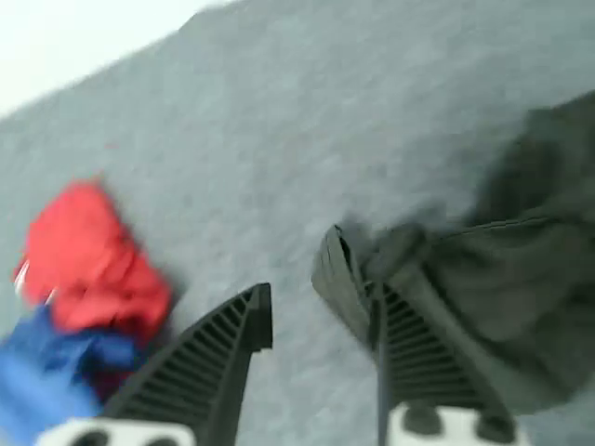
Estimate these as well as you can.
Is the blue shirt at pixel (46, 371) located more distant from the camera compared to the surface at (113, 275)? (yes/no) No
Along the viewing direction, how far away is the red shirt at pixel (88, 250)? About 0.378 m
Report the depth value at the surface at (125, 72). About 0.449 m
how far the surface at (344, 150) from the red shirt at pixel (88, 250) About 0.243 m
